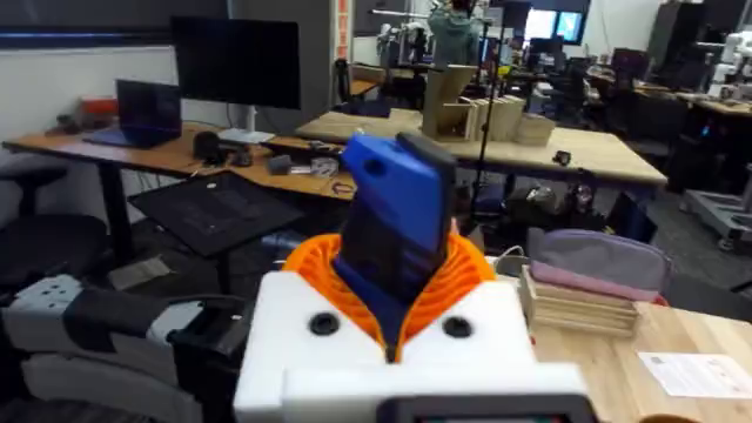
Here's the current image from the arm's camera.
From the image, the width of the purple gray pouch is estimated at ten centimetres.
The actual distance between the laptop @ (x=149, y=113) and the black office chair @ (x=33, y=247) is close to sixty-eight centimetres.
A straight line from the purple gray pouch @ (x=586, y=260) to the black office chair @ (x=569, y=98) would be four hundred seventy-two centimetres long.
